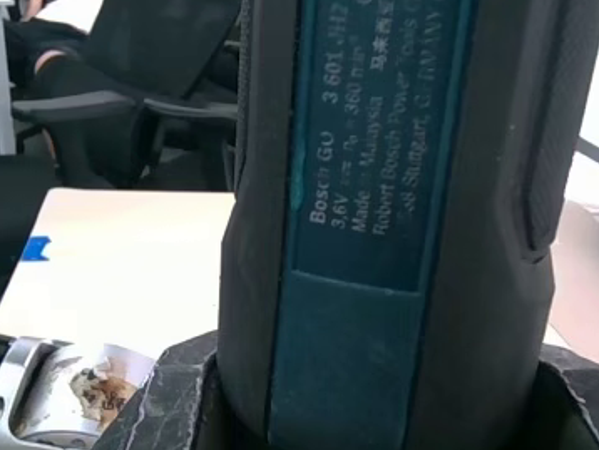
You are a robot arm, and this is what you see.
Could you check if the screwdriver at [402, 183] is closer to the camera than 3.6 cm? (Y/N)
N

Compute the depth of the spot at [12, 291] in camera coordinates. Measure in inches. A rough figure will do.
Its depth is about 18 in.

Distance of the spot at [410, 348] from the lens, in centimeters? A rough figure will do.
Looks like 6 cm.

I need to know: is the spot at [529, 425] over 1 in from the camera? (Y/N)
Y

